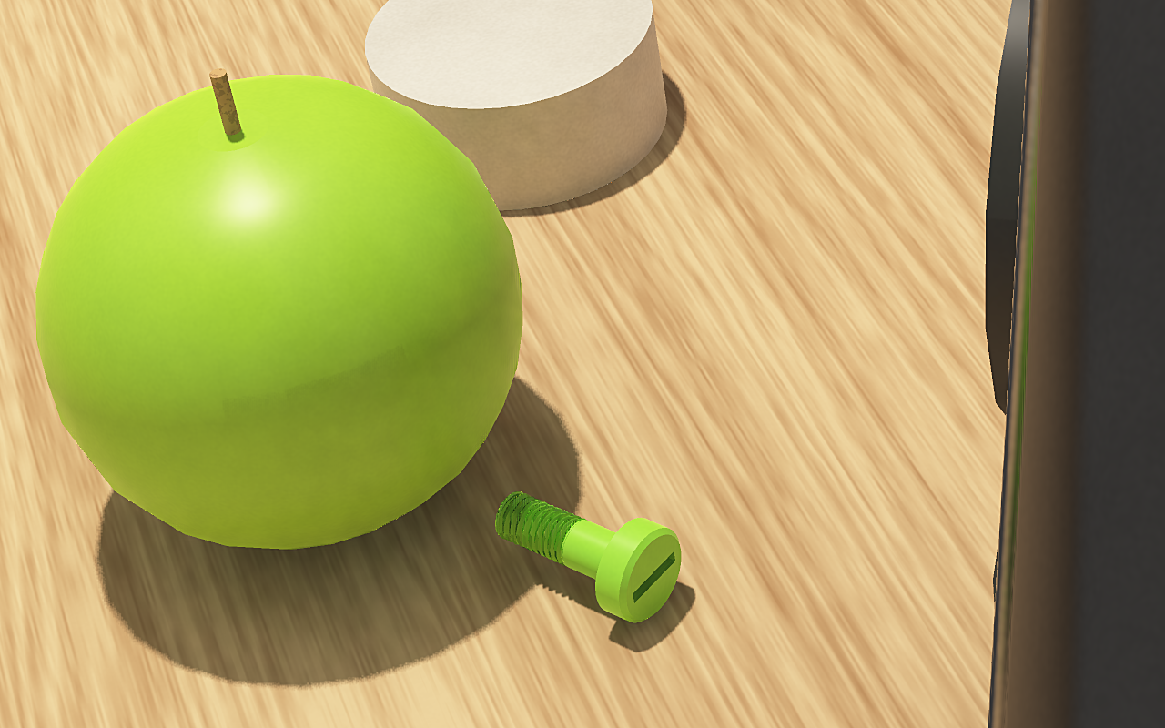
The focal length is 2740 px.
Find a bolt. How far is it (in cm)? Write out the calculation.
Position in the image: (599, 552)
Endpoints: (498, 508), (673, 585)
Size in pixels = √((673 − 498)² + (585 − 508)²) = 191 px
Actual size ≈ 3.0 cm
Distance from the camera = focal length × actual size ÷ size in pixels = 2740 × 3.0 ÷ 191 = 43.0 cm
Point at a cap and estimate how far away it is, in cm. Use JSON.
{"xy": [528, 87], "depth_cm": 48.8}
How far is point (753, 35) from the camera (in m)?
0.533
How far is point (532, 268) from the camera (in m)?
0.485
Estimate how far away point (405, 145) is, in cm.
40.9
